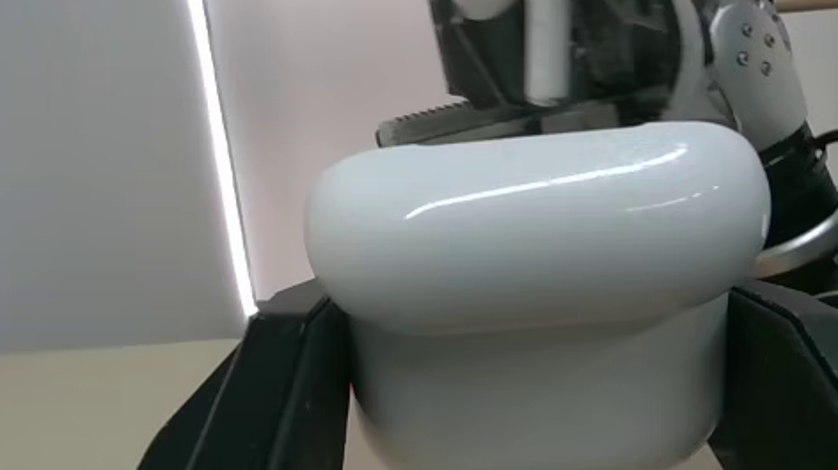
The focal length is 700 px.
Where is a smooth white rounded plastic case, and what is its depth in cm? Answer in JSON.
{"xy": [531, 284], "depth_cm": 7.5}
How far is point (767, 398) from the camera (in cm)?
7.9
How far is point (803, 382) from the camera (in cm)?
7.2
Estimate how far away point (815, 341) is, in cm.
7.4
